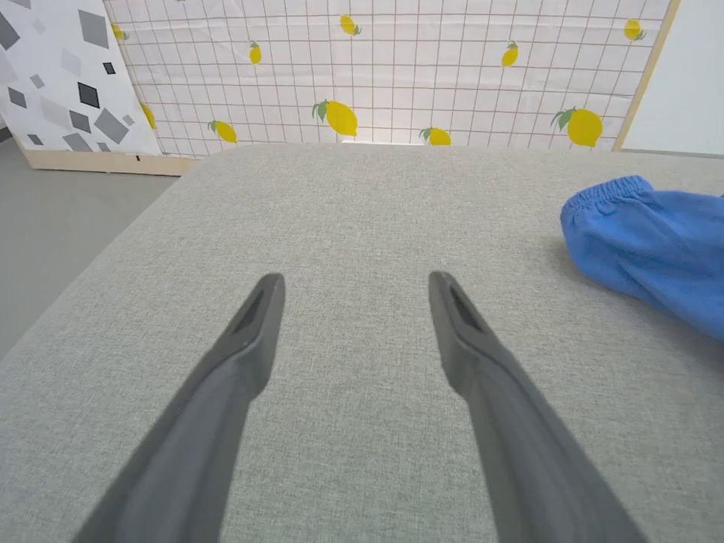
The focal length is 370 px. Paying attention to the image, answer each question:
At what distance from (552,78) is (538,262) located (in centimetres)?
73.0

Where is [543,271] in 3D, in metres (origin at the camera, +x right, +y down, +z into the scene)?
(0.131, 0.000, 0.273)

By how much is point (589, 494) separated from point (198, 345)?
235 millimetres

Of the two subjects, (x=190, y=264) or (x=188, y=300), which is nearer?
(x=188, y=300)

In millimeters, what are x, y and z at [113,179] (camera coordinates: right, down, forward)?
(-809, -300, 1130)

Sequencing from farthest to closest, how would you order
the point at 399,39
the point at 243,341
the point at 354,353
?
the point at 399,39 → the point at 354,353 → the point at 243,341

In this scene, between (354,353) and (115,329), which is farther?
(115,329)

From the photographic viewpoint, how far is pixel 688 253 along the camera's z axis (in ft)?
0.707

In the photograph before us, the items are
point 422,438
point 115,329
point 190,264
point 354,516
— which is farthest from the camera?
point 190,264

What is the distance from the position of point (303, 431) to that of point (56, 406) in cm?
15.9

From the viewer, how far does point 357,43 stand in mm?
801

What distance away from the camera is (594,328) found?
9.36 inches

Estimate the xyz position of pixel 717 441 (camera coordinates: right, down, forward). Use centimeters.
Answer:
(18.4, 8.8, 19.2)

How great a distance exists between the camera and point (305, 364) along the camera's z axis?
0.747 ft

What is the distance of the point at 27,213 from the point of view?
1008mm

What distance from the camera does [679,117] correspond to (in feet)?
3.196

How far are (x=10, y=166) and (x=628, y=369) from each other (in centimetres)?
185.8

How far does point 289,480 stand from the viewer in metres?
0.188

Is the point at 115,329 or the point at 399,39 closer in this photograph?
the point at 115,329

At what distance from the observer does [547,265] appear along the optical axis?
0.913 feet

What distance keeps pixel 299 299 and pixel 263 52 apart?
808mm

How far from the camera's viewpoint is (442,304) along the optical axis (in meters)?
0.098

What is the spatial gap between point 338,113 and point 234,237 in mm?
702
